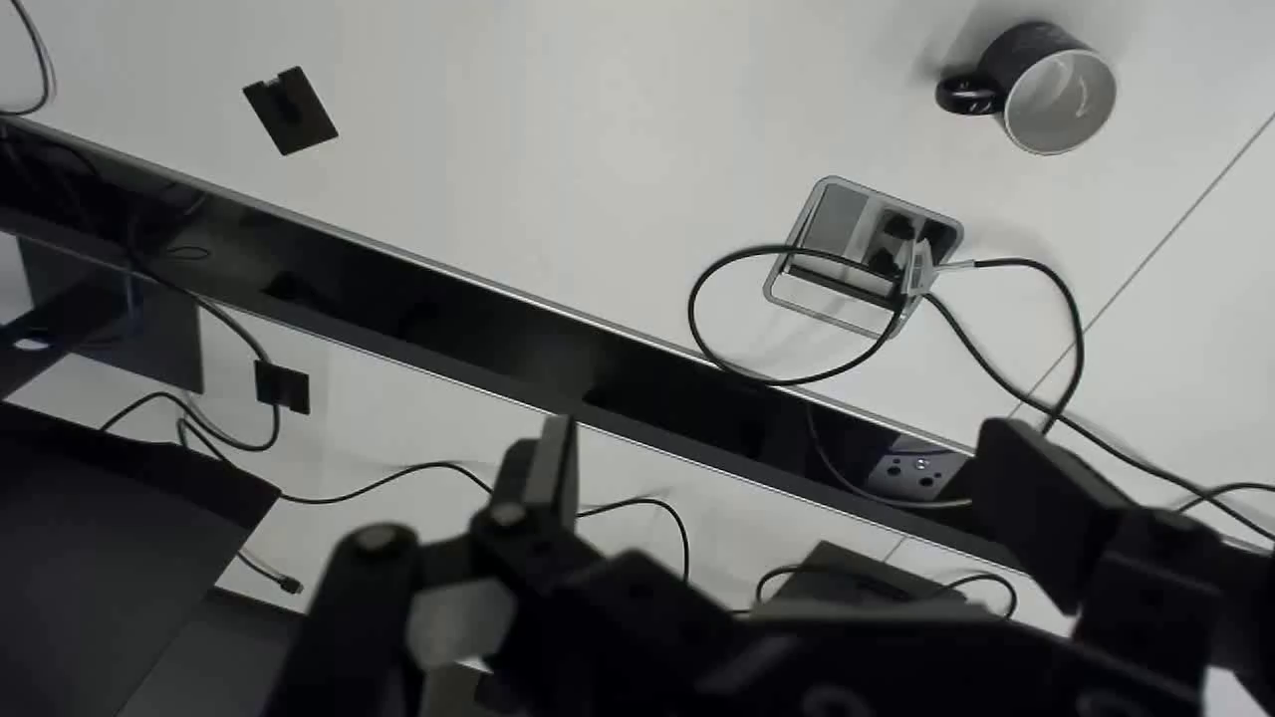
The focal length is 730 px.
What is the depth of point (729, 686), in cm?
7.6
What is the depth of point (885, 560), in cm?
99.5
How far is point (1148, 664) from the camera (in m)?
0.082
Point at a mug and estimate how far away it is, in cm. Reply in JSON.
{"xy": [1042, 89], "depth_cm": 65.8}
